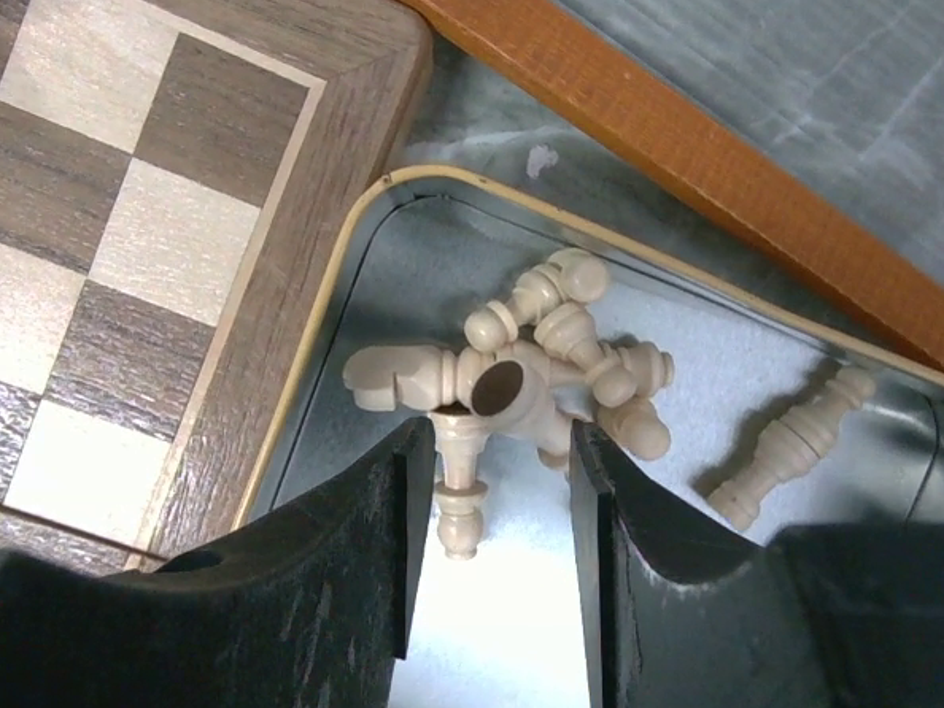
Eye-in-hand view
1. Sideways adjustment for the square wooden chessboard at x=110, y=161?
3.5 inches left.
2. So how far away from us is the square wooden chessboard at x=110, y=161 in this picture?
6.1 inches.
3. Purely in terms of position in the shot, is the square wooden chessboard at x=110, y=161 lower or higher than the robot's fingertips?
Higher.
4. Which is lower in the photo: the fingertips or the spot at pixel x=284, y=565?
The spot at pixel x=284, y=565.
